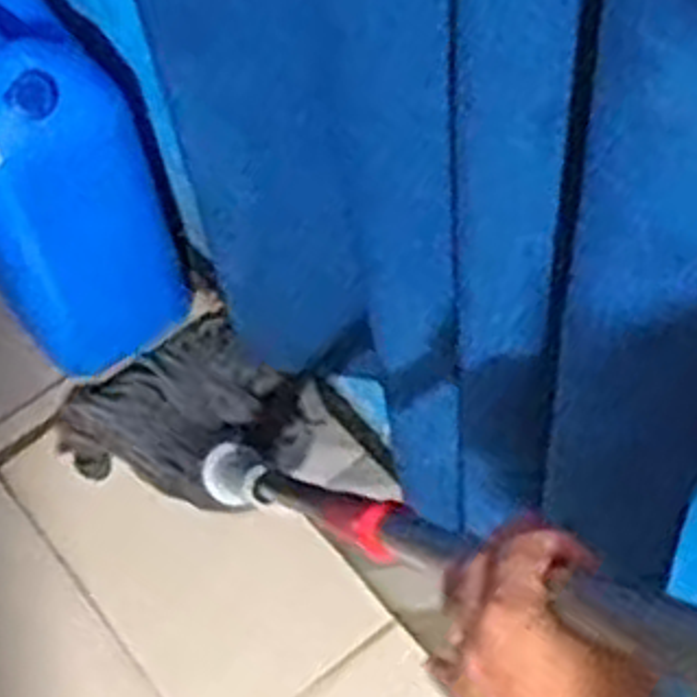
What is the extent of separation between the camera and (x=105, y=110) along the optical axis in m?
1.278

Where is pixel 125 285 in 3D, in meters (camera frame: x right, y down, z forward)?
(-0.236, -0.067, 1.475)

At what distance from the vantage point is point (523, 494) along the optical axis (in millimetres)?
902

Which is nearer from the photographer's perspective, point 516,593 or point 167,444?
point 516,593

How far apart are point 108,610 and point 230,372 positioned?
27.7cm

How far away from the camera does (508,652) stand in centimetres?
52.0

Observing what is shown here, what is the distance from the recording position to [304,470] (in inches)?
56.41

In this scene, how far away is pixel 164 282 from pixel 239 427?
192 millimetres

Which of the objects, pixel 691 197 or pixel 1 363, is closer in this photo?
pixel 691 197

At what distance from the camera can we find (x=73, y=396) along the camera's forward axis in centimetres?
151.5

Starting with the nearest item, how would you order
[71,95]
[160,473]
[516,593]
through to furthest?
[516,593] < [71,95] < [160,473]

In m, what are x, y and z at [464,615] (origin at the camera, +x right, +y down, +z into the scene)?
(0.048, 0.110, 0.561)

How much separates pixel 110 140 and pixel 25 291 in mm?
221

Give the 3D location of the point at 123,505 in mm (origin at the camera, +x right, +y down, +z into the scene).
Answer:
(-237, 167, 1467)

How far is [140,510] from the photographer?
145.9 cm

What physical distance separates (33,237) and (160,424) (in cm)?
24.5

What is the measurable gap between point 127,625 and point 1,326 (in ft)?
1.528

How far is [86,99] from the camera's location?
1250 mm

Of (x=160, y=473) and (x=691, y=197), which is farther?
(x=160, y=473)

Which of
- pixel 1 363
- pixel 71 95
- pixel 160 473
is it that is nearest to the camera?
pixel 71 95

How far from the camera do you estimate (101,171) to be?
1.333m

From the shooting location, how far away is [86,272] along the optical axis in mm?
1428

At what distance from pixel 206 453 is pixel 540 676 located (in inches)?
36.87
